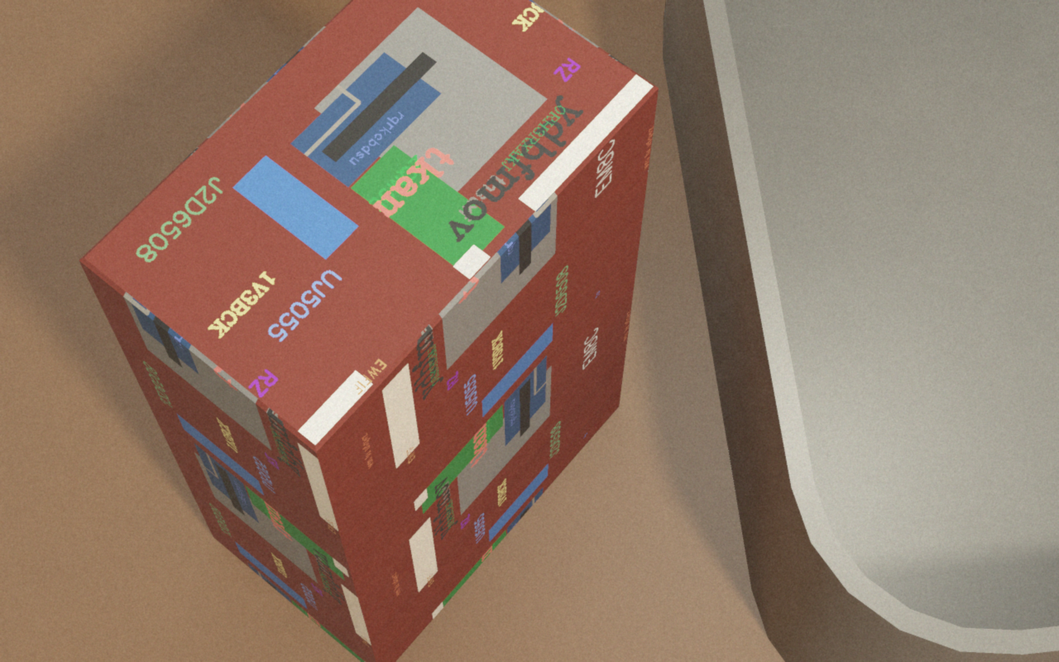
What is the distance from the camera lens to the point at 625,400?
49.9cm

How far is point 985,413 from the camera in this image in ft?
1.62

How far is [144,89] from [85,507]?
0.425ft

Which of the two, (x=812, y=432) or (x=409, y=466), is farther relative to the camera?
(x=812, y=432)

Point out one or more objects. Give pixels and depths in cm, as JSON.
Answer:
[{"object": "box", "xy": [390, 299], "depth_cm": 33.2}]

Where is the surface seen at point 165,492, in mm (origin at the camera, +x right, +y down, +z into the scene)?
(-97, 43, 487)

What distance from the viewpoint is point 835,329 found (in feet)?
1.65

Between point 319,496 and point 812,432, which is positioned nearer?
point 319,496

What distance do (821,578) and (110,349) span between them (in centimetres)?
21.1

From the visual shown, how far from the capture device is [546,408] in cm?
43.3

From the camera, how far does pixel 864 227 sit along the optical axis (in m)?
0.52

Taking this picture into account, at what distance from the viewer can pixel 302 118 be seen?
0.35 m

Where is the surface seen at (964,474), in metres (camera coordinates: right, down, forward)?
(0.115, 0.038, 0.487)

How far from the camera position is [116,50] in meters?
0.55

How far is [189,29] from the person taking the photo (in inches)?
21.59

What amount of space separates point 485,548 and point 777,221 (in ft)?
0.42

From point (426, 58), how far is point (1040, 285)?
22.9 cm

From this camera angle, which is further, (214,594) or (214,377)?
(214,594)
